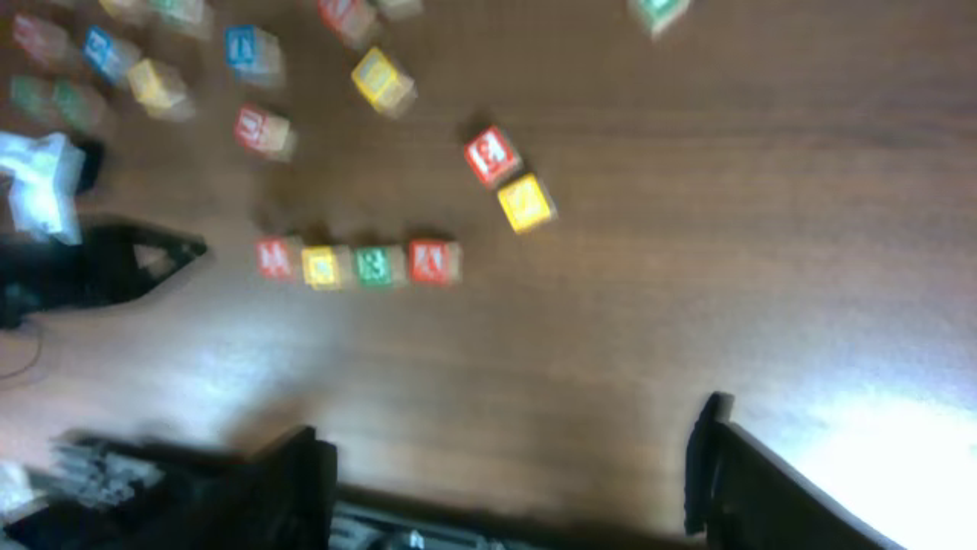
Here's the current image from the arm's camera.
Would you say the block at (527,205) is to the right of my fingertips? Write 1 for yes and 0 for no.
1
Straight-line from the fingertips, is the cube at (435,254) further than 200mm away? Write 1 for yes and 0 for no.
1
